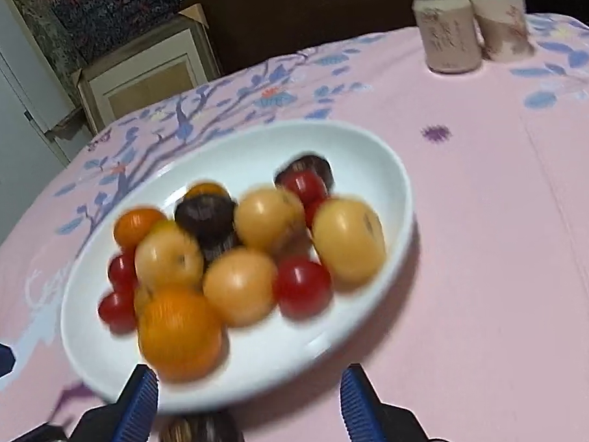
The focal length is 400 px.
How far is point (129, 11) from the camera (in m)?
1.288
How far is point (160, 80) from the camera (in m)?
1.330
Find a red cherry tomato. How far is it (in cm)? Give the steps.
Pixel: (304, 281)
Endpoints: (302, 256), (302, 318)
Size in pixels = 318 − 256 = 62 px
Actual size ≈ 3.3 cm
Depth = focal length × actual size / size in pixels = 400 × 3.3 / 62 = 21.3 cm
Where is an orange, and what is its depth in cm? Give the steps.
Pixel: (181, 328)
Endpoints: (181, 287), (181, 381)
Size in pixels = 381 − 287 = 94 px
Actual size ≈ 5.0 cm
Depth = focal length × actual size / size in pixels = 400 × 5.0 / 94 = 21.3 cm
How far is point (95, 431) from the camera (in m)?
0.086
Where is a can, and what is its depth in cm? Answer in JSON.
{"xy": [444, 17], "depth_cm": 30.7}
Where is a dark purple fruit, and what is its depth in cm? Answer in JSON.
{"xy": [307, 161], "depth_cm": 28.0}
